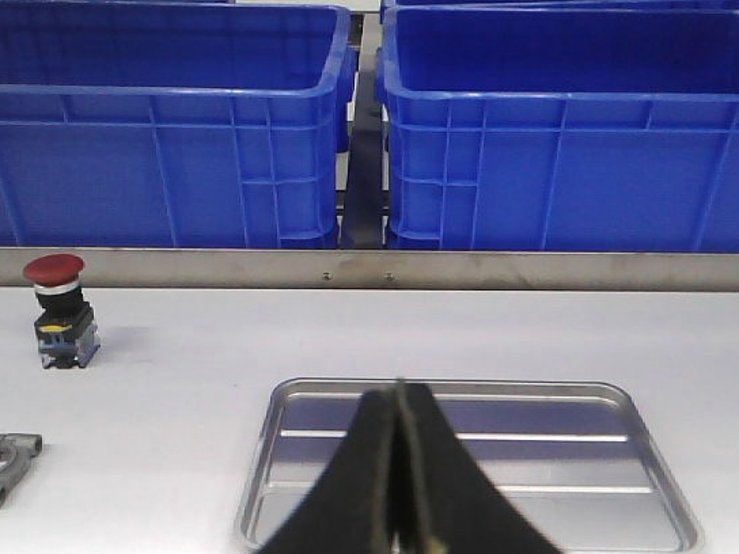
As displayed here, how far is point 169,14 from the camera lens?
79.2cm

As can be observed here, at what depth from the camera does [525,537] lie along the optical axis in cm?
7.2

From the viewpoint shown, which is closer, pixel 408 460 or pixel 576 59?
pixel 408 460

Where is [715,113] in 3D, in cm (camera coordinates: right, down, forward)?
(27.5, -13.0, 52.7)

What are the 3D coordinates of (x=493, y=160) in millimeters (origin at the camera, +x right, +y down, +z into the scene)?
(104, -97, 556)

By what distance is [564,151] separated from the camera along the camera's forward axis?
550mm

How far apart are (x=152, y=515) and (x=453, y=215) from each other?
34.3 centimetres

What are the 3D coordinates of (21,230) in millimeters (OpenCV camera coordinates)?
(-309, -42, 605)

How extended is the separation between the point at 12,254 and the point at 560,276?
0.489m

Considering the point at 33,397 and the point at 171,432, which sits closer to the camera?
the point at 171,432

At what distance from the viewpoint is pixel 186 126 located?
0.545m

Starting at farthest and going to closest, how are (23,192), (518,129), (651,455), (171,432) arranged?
(23,192), (518,129), (171,432), (651,455)

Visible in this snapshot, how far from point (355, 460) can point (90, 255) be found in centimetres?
57.5

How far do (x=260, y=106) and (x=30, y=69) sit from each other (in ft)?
1.482

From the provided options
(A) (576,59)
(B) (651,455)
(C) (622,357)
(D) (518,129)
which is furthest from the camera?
(A) (576,59)

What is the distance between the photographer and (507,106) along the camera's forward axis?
52.7 centimetres

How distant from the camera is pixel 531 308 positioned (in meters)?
0.570

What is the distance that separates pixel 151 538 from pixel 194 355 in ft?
0.574

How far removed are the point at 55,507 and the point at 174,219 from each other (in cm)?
28.4

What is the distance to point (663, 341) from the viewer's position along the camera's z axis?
1.708 ft

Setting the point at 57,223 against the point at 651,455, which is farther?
the point at 57,223

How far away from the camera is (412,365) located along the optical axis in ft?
1.623

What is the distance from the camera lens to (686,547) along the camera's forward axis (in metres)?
0.337
